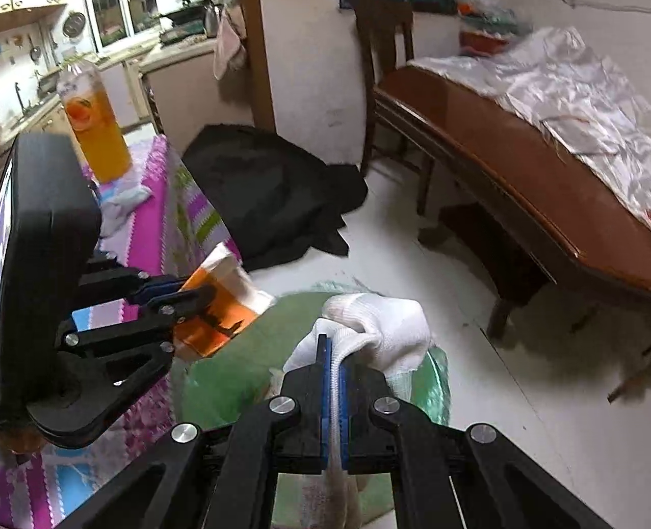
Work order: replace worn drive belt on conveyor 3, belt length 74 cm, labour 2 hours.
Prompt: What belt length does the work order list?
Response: The work order lists a belt length of 74 cm.

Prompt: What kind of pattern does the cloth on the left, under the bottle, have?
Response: Colourful stripes and checks

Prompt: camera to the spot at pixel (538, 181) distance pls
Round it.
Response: 17 in

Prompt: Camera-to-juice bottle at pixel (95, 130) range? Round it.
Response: 17 in

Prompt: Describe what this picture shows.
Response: A black gripper holds a white knitted item above a green plastic bag in a room with a brightly patterned tablecloth, a brown table and a kitchen area behind.

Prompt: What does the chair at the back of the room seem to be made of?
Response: It seems to be made of dark wood.

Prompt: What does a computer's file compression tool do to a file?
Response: Makes it take up less space

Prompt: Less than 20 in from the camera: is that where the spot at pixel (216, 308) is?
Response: yes

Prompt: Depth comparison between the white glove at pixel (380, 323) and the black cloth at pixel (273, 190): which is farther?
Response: the black cloth

